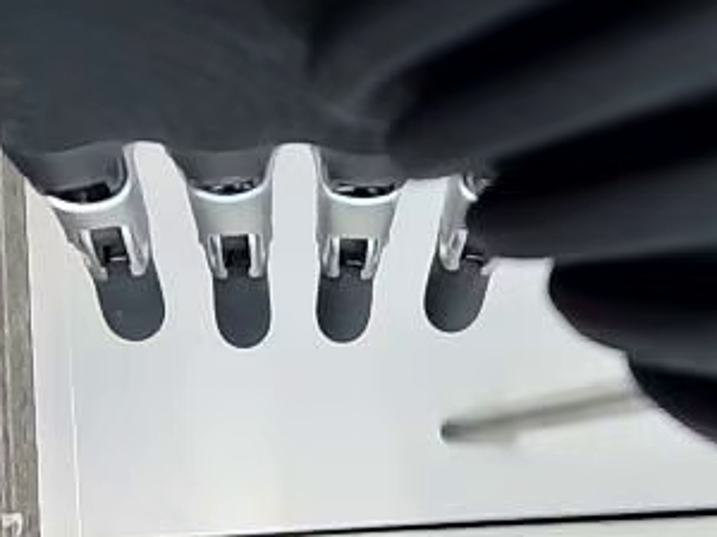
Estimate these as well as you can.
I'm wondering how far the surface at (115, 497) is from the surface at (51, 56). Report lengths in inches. 19.1
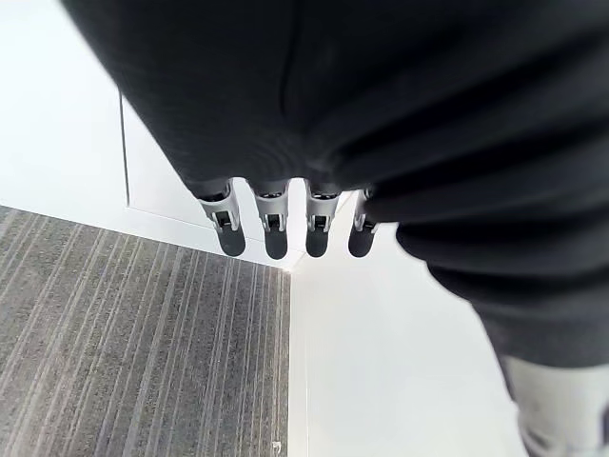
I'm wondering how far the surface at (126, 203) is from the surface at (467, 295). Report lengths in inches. 25.3
